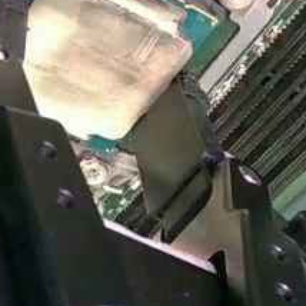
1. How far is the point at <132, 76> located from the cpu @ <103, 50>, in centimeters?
1.1 cm
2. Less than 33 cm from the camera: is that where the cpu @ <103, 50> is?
yep
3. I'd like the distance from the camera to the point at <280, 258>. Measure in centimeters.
10.1 cm
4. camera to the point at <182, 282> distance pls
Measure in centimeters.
9.0 cm
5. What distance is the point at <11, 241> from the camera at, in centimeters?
7.4 cm
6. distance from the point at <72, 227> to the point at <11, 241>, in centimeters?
0.8 cm
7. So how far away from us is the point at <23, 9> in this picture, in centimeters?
12.8 cm
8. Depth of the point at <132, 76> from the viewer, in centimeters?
14.7 cm
